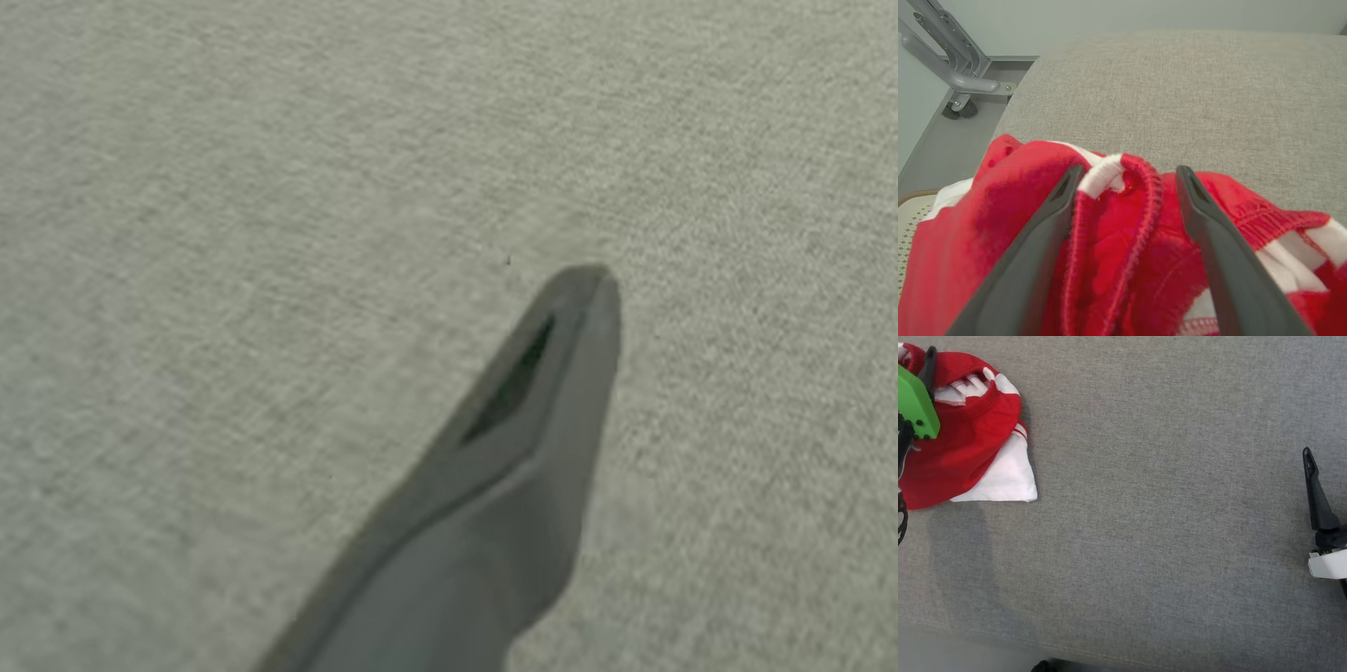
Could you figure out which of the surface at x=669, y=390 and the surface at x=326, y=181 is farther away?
surface at x=326, y=181
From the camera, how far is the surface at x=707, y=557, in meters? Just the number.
0.127
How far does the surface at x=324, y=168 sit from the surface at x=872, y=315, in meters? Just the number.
0.100
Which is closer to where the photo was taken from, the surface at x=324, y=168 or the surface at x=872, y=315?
surface at x=872, y=315
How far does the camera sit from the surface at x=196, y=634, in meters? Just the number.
0.137
